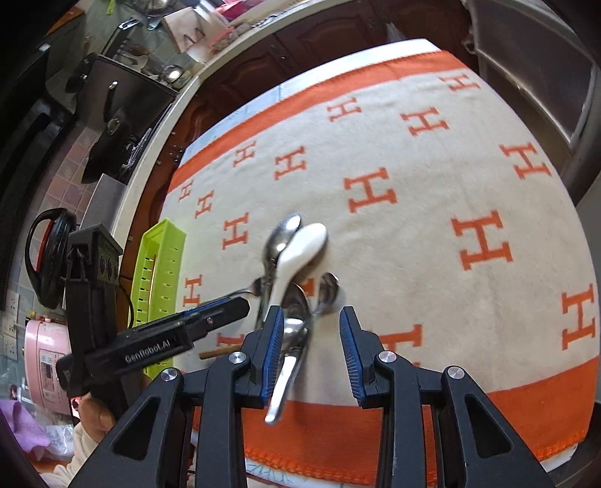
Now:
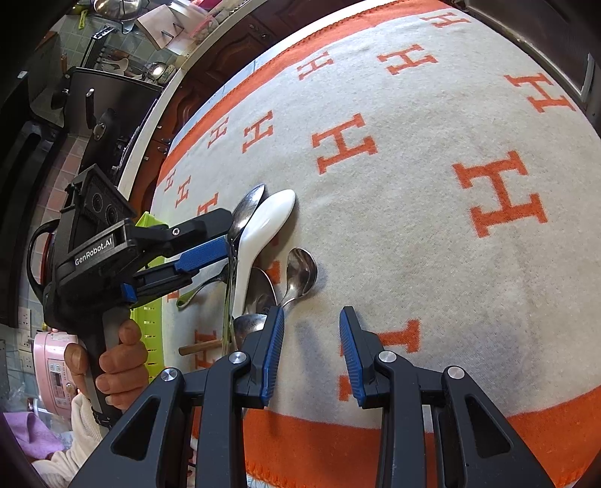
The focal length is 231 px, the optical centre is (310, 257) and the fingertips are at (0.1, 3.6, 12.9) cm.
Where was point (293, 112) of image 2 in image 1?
[326, 153]
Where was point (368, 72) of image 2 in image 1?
[392, 129]
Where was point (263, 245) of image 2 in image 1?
[300, 266]
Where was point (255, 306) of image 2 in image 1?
[286, 314]
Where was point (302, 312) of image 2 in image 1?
[329, 319]
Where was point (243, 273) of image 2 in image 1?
[280, 287]
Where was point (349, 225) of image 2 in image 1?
[373, 256]
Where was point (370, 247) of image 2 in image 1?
[388, 273]
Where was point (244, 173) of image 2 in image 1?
[278, 200]
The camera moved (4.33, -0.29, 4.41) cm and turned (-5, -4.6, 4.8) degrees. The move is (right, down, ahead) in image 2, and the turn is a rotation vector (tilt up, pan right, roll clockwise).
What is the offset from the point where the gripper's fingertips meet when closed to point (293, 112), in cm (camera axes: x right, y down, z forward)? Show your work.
In image 1: (326, 153)
Lens distortion: too large to triangulate
Estimated depth ~ 19.5 cm
Right of the camera ~ -1.7 cm
Down from the camera ~ -14.3 cm
Offset = (right, down, depth) - fingertips = (-1.7, -14.3, 19.5) - (0.1, 3.6, 12.9) = (-1.8, -17.9, 6.6) cm
Between the fingers? no
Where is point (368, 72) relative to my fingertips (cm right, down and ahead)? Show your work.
In image 1: (392, 129)
Lens distortion: significant, but it mostly cancels in the depth
With the camera's turn undone = (392, 129) rotated by (5, 4.6, -4.8) degrees = (406, 89)
Shift in x = 406 - 368 = 38 px
Pixels from centre = 406 - 310 = 96 px
Depth = (focal length * move right - pixels from centre * move ahead) / shift = (231 * 4.33 - 96 * 4.41) / 38 = (1000.23 - 423.36) / 38 = 576.87 / 38 = 15.2 cm
Right of the camera ~ 5.2 cm
Down from the camera ~ -16.6 cm
Offset = (right, down, depth) - fingertips = (5.2, -16.6, 15.2) - (0.1, 3.6, 12.9) = (5.1, -20.2, 2.3) cm
Between the fingers? no
